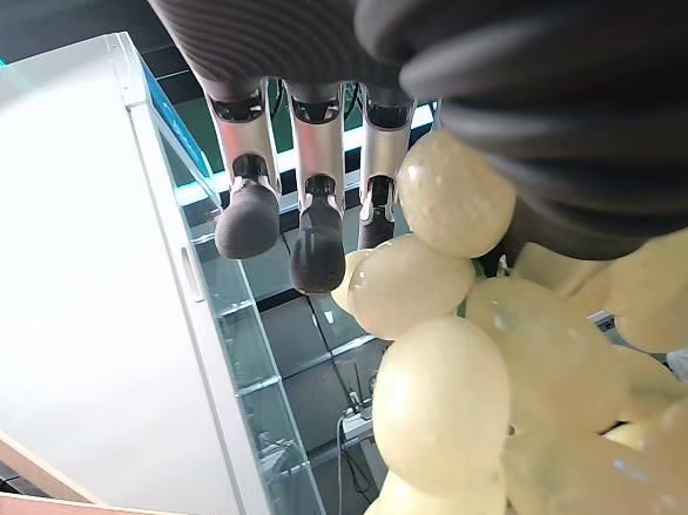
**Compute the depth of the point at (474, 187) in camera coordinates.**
Roughly 0.066 m

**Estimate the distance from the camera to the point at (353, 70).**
Roughly 0.078 m

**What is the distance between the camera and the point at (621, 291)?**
Roughly 0.080 m

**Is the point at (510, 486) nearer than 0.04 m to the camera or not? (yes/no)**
No

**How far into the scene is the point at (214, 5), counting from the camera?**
Roughly 0.062 m

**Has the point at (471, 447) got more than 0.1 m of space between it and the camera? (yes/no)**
No

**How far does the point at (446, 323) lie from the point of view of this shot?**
Roughly 0.072 m

